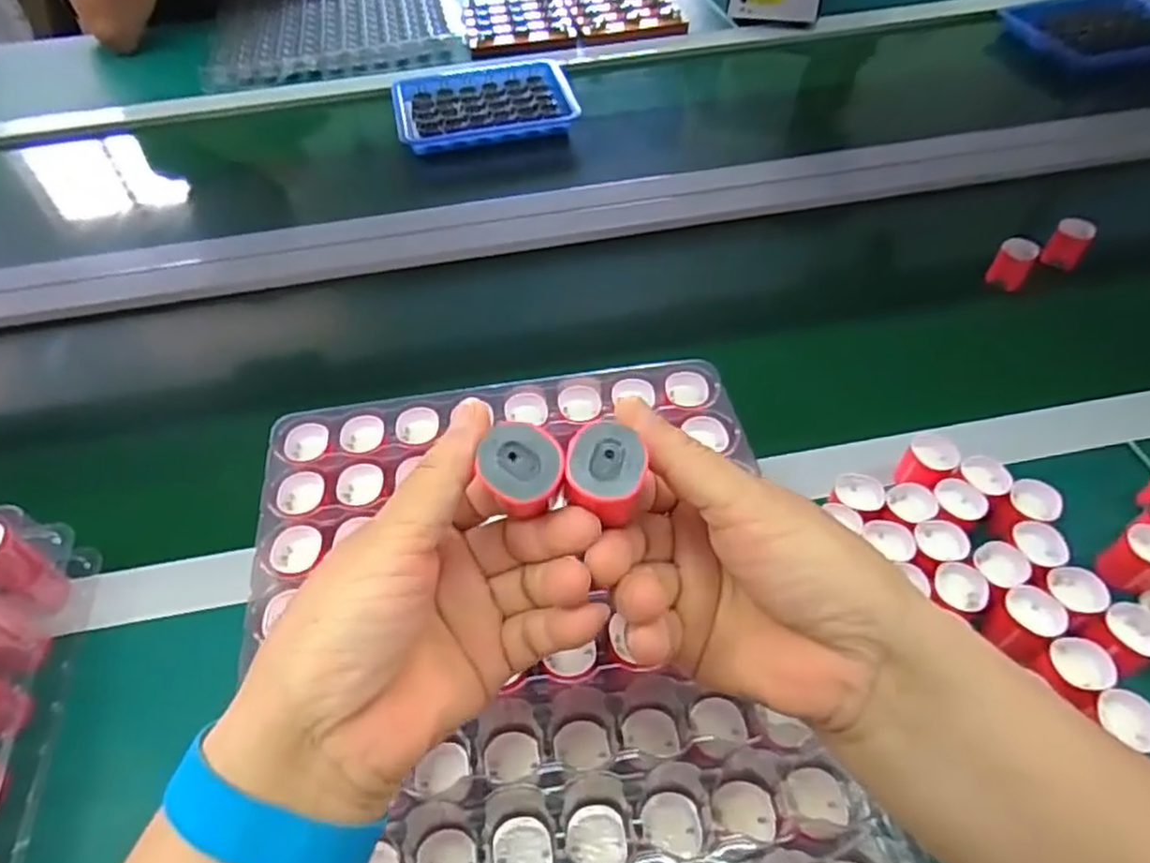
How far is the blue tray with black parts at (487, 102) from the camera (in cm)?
88.6
